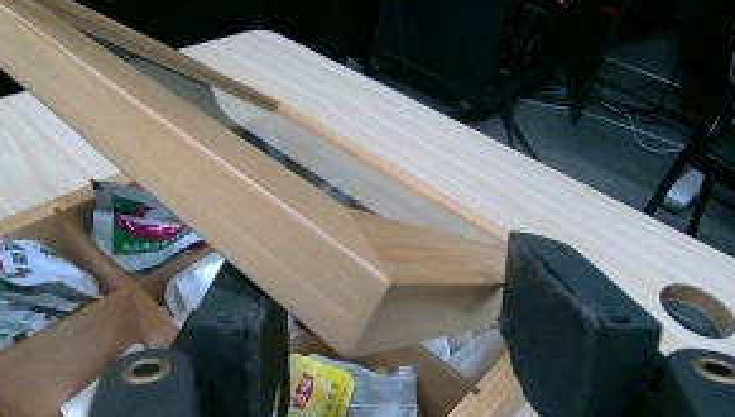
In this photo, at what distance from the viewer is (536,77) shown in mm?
2011

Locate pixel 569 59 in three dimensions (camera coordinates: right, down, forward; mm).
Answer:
(732, -539, 2045)

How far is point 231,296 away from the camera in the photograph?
0.08m

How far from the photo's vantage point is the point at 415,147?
1.663 ft

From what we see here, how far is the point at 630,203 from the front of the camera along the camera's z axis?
160.9 cm

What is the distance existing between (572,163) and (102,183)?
1.68 meters

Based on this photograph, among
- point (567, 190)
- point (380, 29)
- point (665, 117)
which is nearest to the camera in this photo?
point (567, 190)

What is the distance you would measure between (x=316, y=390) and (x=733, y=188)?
107.7cm

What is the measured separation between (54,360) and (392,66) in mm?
1767

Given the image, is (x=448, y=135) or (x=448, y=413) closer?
(x=448, y=413)

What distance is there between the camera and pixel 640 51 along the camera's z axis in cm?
215.1

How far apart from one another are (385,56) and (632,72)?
102.1 cm

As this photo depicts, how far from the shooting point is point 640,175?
1.73 metres

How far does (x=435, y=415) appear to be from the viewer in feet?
0.77

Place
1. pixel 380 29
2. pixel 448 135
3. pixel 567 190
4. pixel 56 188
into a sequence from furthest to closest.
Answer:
1. pixel 380 29
2. pixel 448 135
3. pixel 567 190
4. pixel 56 188

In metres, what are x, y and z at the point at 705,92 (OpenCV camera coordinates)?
(1.183, -0.405, 1.977)

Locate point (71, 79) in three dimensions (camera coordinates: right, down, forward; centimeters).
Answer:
(-5.2, -2.3, 9.6)

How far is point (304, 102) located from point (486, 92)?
1332mm

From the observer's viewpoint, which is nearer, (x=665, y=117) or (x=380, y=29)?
(x=380, y=29)

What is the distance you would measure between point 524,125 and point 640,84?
0.61 metres

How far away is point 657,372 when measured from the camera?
0.07 m

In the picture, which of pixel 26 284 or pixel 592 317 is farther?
pixel 26 284

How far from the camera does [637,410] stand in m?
0.07
